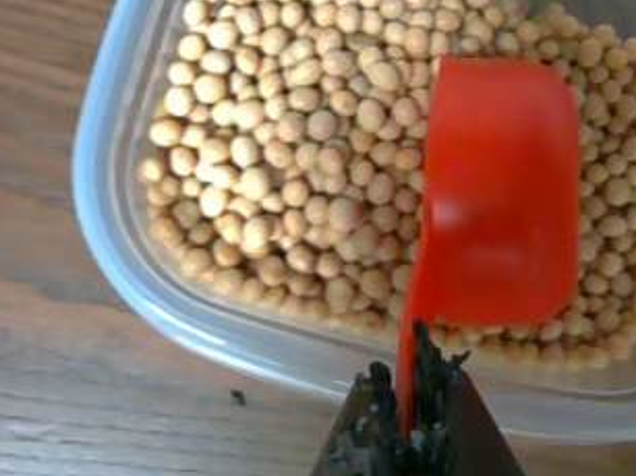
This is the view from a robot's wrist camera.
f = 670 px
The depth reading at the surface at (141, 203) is 148 millimeters.
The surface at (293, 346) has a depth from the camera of 140 millimeters.
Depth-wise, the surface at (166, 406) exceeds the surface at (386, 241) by 50 millimeters.
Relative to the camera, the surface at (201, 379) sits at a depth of 210 millimeters.
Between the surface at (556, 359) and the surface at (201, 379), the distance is 104 millimeters.
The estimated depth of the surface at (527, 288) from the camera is 134 millimeters.
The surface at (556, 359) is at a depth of 166 millimeters.
